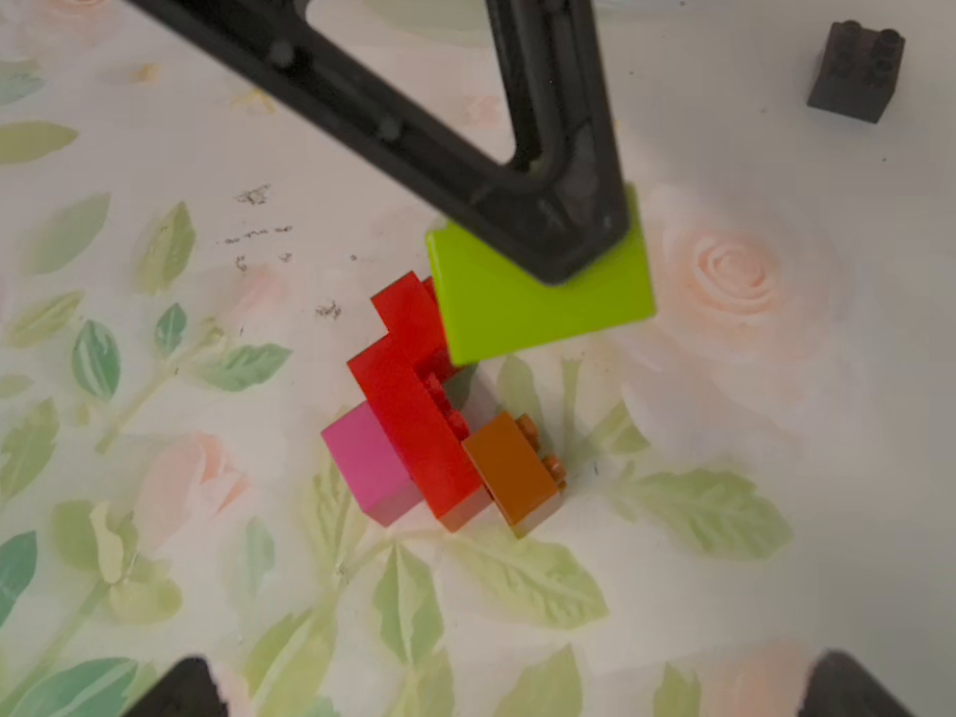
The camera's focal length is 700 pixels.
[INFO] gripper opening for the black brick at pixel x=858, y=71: 3 centimeters
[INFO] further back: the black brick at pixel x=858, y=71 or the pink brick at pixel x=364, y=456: the black brick
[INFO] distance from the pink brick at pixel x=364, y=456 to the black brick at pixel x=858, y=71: 25 centimeters
